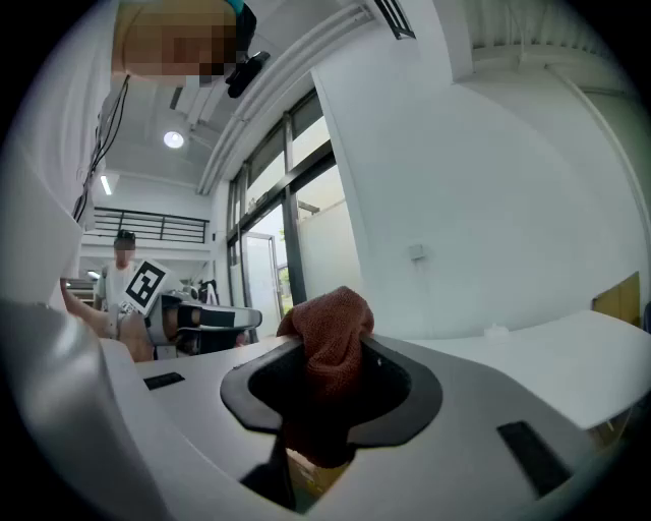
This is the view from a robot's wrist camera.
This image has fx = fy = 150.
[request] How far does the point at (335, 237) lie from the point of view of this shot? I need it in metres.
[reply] 1.55m
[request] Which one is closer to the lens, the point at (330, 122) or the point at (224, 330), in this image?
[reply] The point at (224, 330)
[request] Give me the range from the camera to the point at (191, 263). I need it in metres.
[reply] 3.46m
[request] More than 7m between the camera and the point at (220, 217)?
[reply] No
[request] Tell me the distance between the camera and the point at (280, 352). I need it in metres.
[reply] 0.08m
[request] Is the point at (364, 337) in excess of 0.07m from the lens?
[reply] Yes
